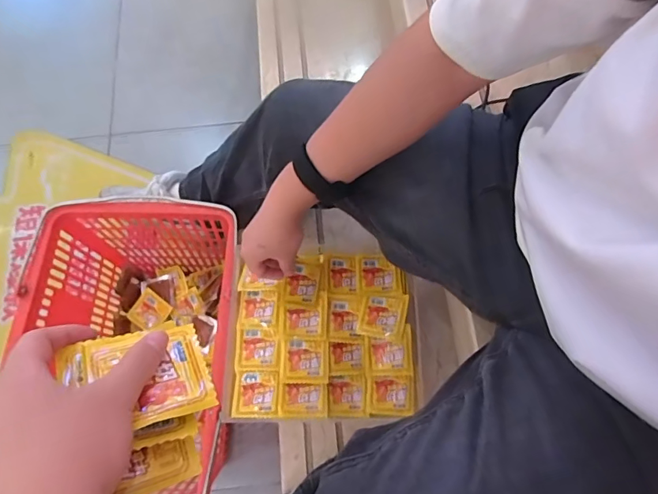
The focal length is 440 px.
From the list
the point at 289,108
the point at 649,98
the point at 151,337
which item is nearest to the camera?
the point at 649,98

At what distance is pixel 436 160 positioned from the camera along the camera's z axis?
1.589ft

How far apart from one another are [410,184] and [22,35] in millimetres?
1367

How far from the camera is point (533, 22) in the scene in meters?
0.297

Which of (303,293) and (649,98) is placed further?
(303,293)

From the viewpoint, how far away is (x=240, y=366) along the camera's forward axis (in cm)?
63.5

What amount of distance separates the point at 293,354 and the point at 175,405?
362 millimetres

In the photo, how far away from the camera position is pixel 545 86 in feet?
1.513

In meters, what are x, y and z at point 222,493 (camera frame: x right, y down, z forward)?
(-0.192, 0.444, 0.799)

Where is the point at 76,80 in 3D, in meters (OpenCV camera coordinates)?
(-0.761, -0.503, 1.353)

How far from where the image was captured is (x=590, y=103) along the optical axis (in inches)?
10.52

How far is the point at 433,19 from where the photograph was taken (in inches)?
14.40

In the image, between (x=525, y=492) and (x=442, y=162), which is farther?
(x=442, y=162)

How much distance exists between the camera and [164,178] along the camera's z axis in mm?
912

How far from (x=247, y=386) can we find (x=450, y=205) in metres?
0.377

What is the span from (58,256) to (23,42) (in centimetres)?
91.3

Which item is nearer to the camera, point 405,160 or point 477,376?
point 477,376

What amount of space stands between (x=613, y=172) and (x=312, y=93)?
40.2cm

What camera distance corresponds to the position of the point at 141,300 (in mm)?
906

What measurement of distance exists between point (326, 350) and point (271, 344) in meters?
0.079

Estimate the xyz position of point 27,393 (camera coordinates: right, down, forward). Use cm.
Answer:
(-15.1, 7.3, 22.5)

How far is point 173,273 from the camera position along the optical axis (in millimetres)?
930

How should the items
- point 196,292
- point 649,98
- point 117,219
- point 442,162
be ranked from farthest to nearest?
point 196,292
point 117,219
point 442,162
point 649,98
